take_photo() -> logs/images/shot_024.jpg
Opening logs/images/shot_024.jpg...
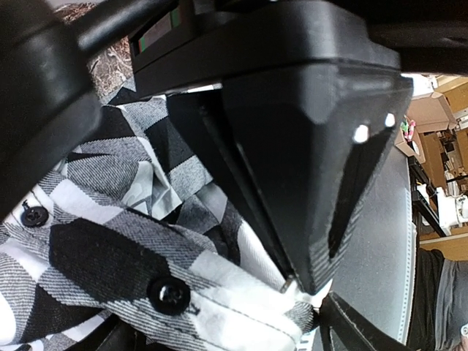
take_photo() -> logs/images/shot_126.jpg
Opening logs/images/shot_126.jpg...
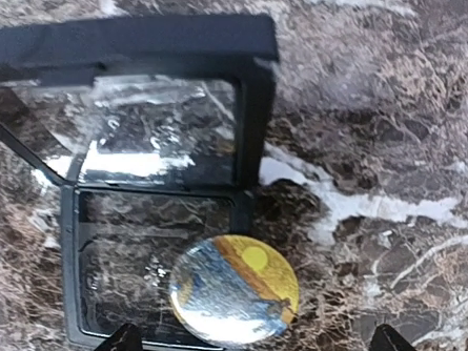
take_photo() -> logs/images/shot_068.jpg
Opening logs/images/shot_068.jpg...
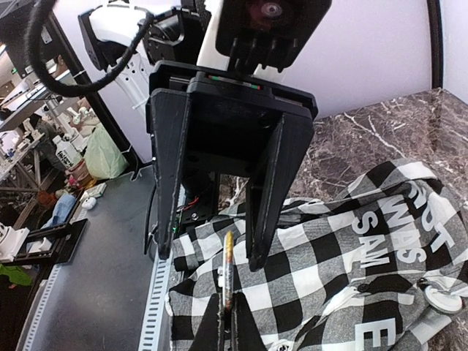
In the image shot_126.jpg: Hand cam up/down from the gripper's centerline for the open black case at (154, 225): up
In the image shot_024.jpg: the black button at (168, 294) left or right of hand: left
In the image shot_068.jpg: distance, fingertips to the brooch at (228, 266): 1.9 centimetres
